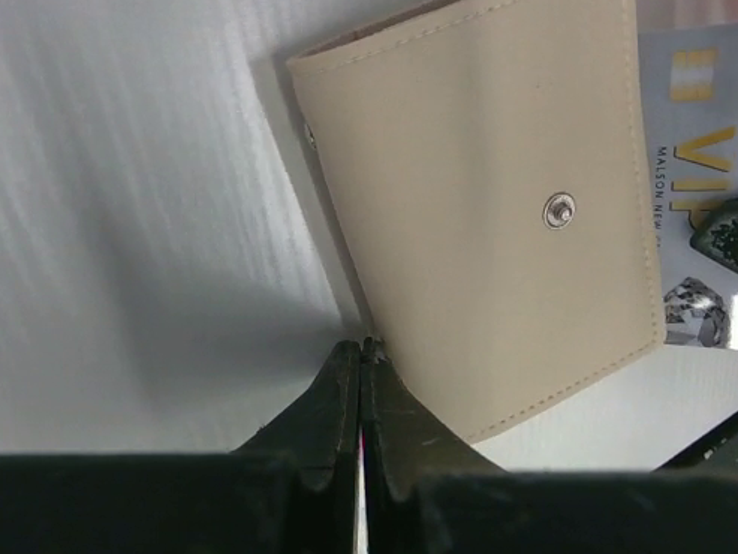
[request] i need the depth for the point at x=315, y=123
[reply] About 4.6 in from the camera.
[request] Which of the point at x=550, y=433 and the point at x=187, y=36 is the camera farther from?
[reply] The point at x=550, y=433 is the farther one.
[request] Report the depth value at the point at x=219, y=145.
[reply] It's 4.7 in away.
[request] Looking at this photo, what's the depth of the point at x=279, y=207?
[reply] Its depth is about 5.1 in.
[request] Let me know the depth of the point at x=292, y=129.
[reply] I'd say 4.9 in.
[request] What's the 3D distance the point at x=219, y=145 to the point at x=550, y=433?
[reply] Estimated: 6.1 in.
